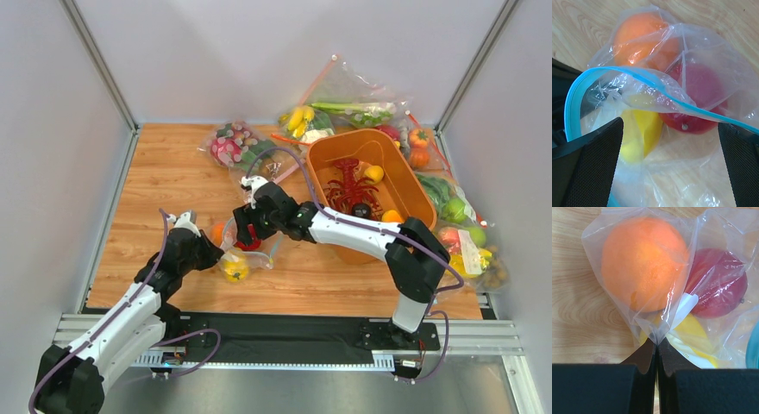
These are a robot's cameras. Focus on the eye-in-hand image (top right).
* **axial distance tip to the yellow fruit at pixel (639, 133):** 0.019 m
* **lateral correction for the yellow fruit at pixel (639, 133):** left 0.035 m
